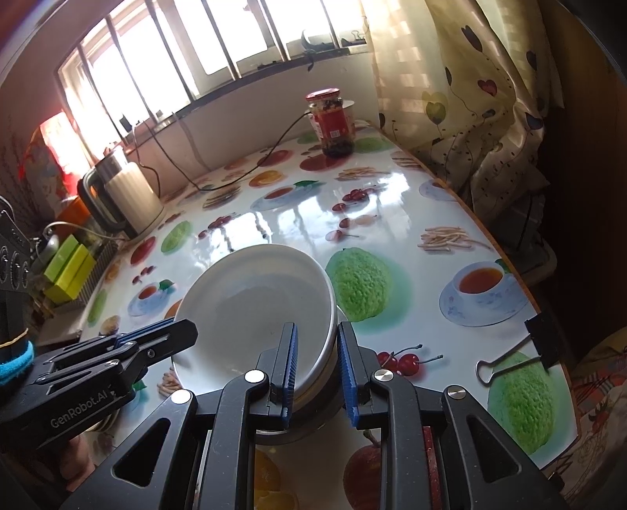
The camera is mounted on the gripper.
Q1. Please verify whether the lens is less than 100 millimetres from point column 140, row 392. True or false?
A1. False

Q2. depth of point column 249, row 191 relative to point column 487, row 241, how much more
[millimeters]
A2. 238

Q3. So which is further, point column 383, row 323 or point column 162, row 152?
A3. point column 162, row 152

